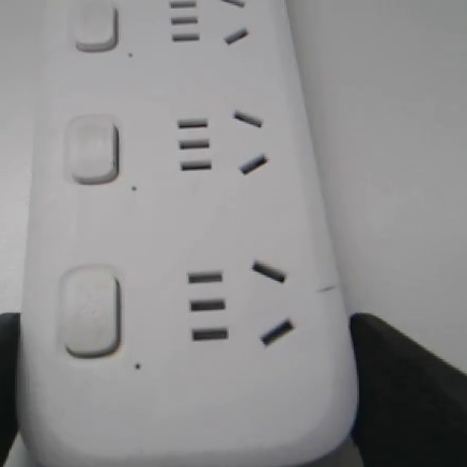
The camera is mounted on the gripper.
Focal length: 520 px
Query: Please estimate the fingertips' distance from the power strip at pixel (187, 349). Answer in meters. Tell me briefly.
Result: The power strip at pixel (187, 349) sits 0.017 m from the gripper's fingertips.
